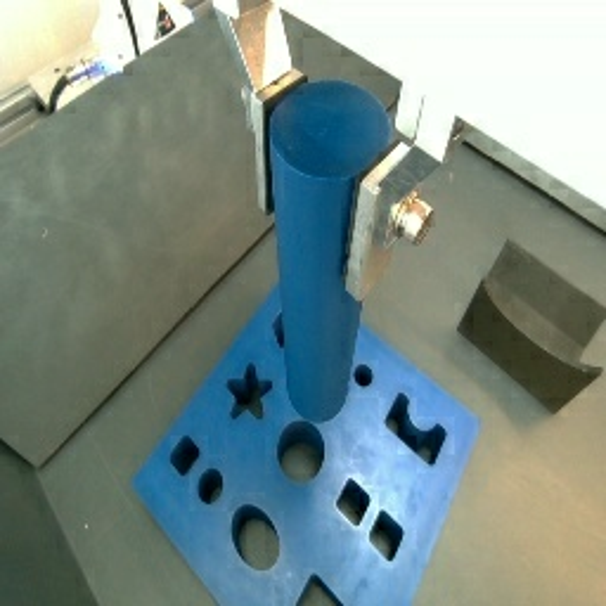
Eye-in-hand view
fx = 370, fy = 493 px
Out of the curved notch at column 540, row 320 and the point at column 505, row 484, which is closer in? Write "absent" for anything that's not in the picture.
Between the curved notch at column 540, row 320 and the point at column 505, row 484, the one closer to the camera is the point at column 505, row 484.
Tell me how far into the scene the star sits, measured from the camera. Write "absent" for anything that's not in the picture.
The camera sees the star at a depth of 388 mm.
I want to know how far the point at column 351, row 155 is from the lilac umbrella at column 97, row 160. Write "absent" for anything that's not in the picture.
absent
